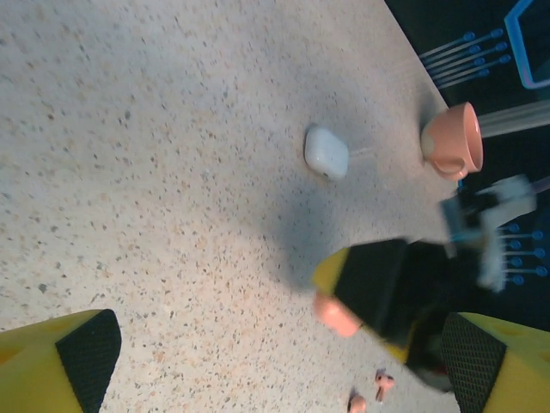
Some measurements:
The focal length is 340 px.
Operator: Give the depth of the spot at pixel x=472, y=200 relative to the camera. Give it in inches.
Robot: around 9.0 in
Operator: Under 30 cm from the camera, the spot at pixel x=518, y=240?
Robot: no
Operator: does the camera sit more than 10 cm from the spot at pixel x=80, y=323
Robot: no
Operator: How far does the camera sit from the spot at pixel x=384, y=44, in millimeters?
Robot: around 521 mm
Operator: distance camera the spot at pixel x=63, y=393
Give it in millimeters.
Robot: around 73 mm
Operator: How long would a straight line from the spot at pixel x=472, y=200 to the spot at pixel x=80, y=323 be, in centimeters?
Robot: around 23.6 cm
